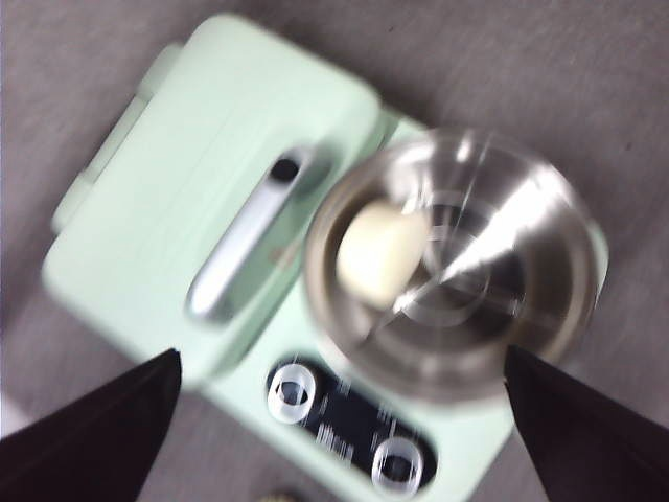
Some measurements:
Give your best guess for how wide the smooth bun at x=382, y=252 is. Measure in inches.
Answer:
Approx. 1.8 inches.
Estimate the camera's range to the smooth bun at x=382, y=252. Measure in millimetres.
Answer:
Approx. 257 millimetres.
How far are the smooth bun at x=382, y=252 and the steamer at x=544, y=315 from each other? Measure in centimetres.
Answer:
Approx. 9.6 centimetres.
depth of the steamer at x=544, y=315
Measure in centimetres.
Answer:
Approx. 26.1 centimetres.
